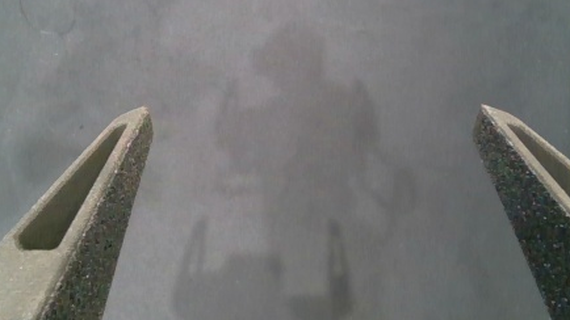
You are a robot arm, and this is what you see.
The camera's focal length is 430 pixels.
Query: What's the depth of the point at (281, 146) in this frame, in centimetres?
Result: Roughly 34.3 centimetres.
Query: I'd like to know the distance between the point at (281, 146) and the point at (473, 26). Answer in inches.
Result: Just about 8.1 inches.
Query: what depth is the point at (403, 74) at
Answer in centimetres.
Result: 36.4 centimetres, roughly.
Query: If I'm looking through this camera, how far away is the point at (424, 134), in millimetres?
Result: 356 millimetres.
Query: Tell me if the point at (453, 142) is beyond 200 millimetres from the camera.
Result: Yes
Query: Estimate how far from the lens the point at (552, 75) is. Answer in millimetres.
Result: 377 millimetres, roughly.
